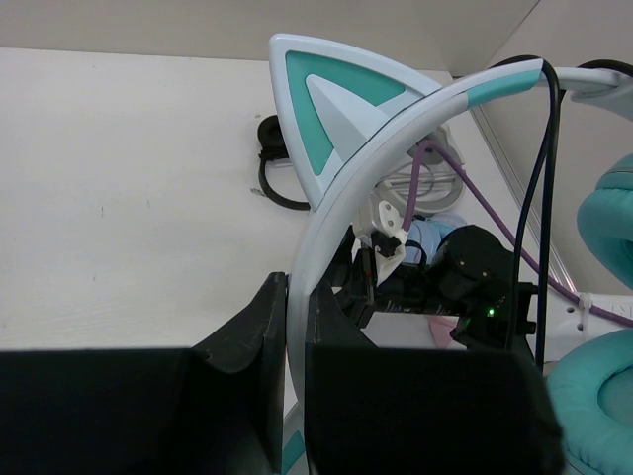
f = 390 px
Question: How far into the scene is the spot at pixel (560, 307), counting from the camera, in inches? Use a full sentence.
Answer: From the lens, the spot at pixel (560, 307) is about 14.5 inches away.

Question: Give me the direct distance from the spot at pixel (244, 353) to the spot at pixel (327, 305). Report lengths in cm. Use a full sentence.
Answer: The distance of the spot at pixel (244, 353) from the spot at pixel (327, 305) is about 3.8 centimetres.

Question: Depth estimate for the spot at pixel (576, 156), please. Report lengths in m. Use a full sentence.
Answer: The z-distance from the camera to the spot at pixel (576, 156) is 0.793 metres.

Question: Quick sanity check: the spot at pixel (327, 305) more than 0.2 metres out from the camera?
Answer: no

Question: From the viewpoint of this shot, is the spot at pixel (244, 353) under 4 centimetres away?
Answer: no

